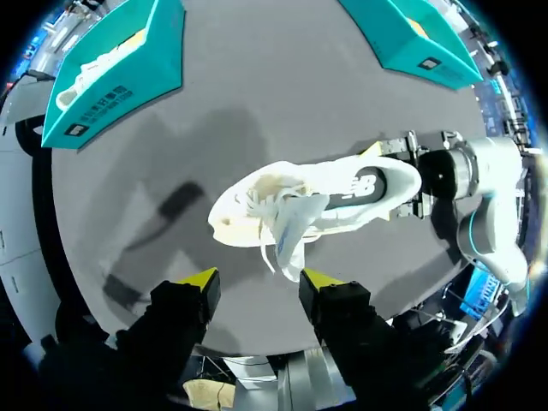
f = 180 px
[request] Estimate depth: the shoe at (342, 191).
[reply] 239 millimetres from the camera.
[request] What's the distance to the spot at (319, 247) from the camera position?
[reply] Around 296 millimetres.
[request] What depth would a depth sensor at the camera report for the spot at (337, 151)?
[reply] 274 millimetres from the camera.
